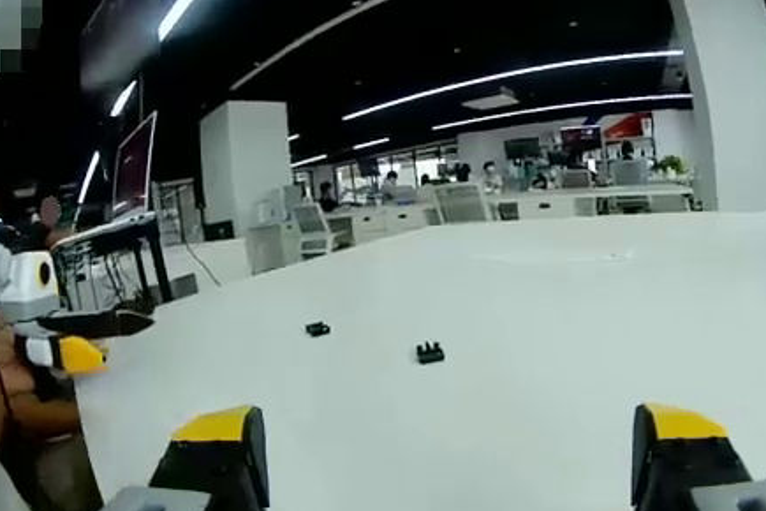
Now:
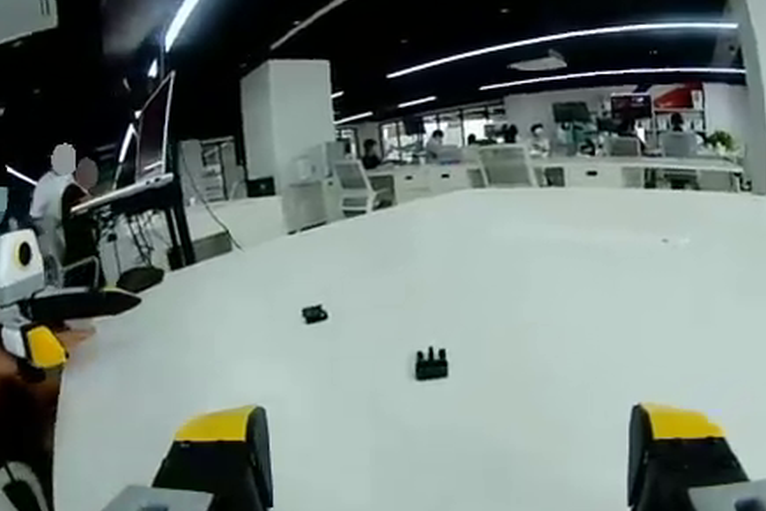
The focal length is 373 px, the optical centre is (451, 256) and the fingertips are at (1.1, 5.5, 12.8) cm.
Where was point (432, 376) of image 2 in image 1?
[431, 360]
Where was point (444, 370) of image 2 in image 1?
[441, 356]
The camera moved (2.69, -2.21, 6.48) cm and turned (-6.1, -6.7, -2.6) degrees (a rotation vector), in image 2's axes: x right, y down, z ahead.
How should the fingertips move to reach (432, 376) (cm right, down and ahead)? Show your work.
Same point in image 1: (431, 360)
Lens distortion: small
With the camera's turn undone = (431, 360) rotated by (6.1, 6.7, 2.6) degrees = (471, 318)
Disparity in y = 318 - 376 = -58 px
Pixels from centre = 318 - 256 = 62 px
Depth = (focal length * move down - pixels from centre * move ahead) / disparity = (373 * (-2.21) - 62 * 6.48) / (-58) = (-824.33 - 401.76) / (-58) = -1226.09 / (-58) = 21.1 cm
Right of the camera ≈ -1.2 cm
Down from the camera ≈ 7.1 cm
Offset = (right, down, depth) - fingertips = (-1.2, 7.1, 21.1) - (1.1, 5.5, 12.8) = (-2.3, 1.6, 8.3) cm
Between the fingers? no
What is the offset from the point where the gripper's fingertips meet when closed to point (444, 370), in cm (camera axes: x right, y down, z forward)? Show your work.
Same point in image 1: (441, 356)
Lens distortion: small
With the camera's turn undone = (441, 356) rotated by (6.1, 6.7, 2.6) degrees = (481, 315)
Disparity in y = 315 - 370 = -55 px
Pixels from centre = 315 - 256 = 59 px
Depth = (focal length * move down - pixels from centre * move ahead) / disparity = (373 * (-2.21) - 59 * 6.48) / (-55) = (-824.33 - 382.32) / (-55) = -1206.65 / (-55) = 21.9 cm
Right of the camera ≈ -0.5 cm
Down from the camera ≈ 7.0 cm
Offset = (right, down, depth) - fingertips = (-0.5, 7.0, 21.9) - (1.1, 5.5, 12.8) = (-1.6, 1.5, 9.1) cm
Between the fingers? no
